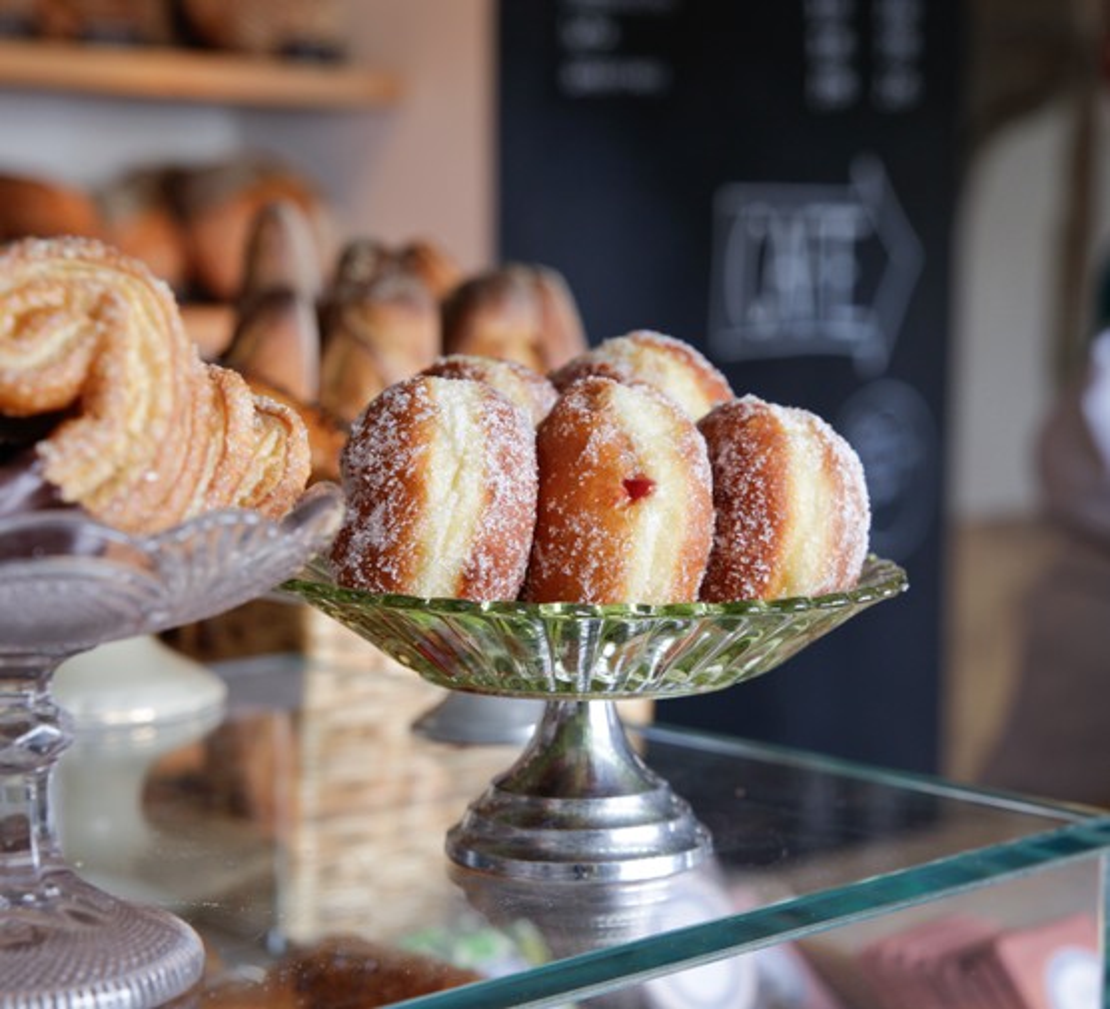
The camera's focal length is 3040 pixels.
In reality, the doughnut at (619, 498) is 3.2 inches wide.
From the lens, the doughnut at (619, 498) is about 44.5 inches away.
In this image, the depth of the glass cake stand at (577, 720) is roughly 47.7 inches.
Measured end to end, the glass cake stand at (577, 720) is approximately 9.0 inches.
